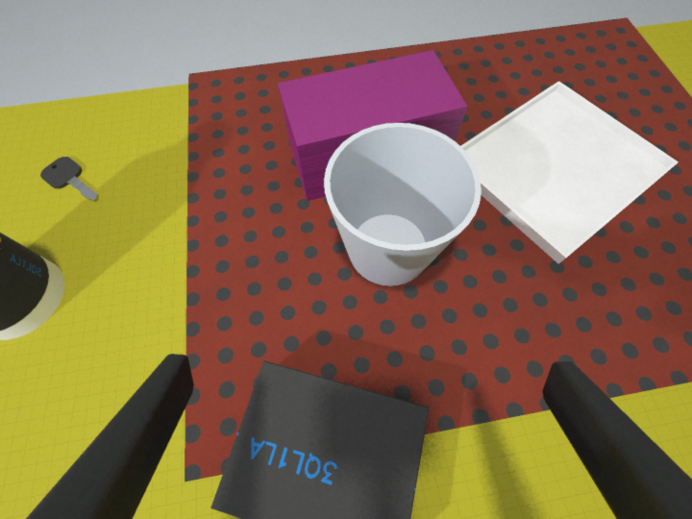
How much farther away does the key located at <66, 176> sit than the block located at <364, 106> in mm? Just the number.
50

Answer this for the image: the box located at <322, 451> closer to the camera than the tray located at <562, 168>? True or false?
True

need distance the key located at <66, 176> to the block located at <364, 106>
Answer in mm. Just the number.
243

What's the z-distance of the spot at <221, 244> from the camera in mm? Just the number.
272

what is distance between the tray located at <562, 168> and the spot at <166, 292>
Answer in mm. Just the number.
312

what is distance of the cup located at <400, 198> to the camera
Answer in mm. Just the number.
261

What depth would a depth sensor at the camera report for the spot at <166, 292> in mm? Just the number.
257

